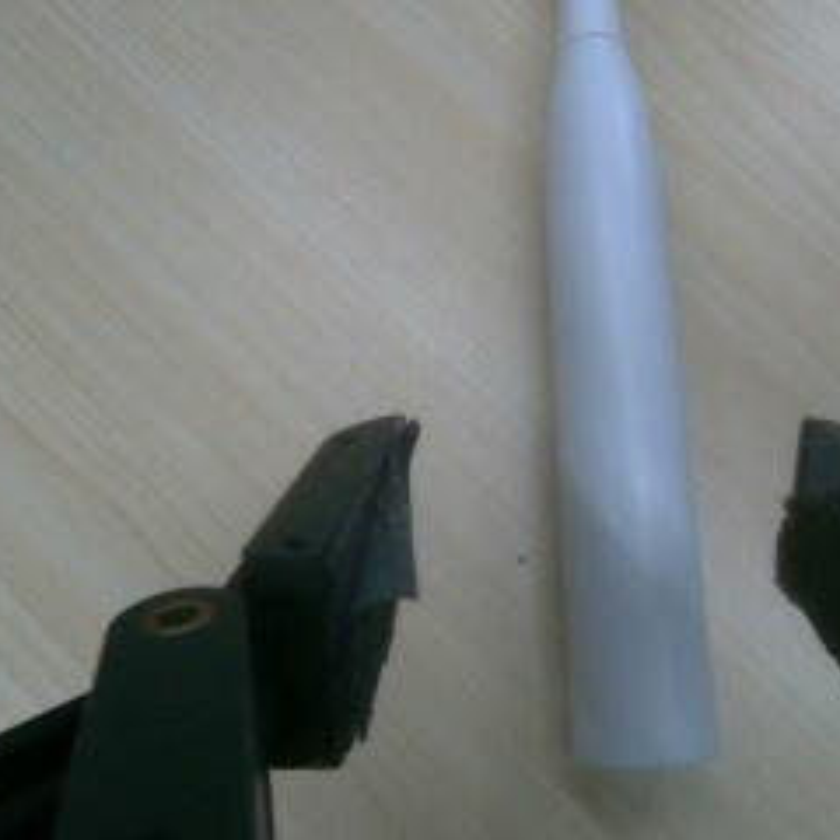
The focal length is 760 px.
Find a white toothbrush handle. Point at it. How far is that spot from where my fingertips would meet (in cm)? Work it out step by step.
Where the fingertips would meet: pixel (590, 464), depth ≈ 11.2 cm
White toothbrush handle: pixel (624, 421), depth ≈ 14.1 cm
Ahead = object depth - fingertip depth = 14.1 - 11.2 = 2.9 cm
Right of the fingertips ≈ 0.9 cm
Down from the fingertips ≈ -0.6 cm
Total distance = √(ahead² + right² + down²) = √(2.9² + 0.9² + (-0.6)²) = 3.1 cm
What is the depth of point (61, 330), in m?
0.16
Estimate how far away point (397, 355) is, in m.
0.16
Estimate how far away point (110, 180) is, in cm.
16.8
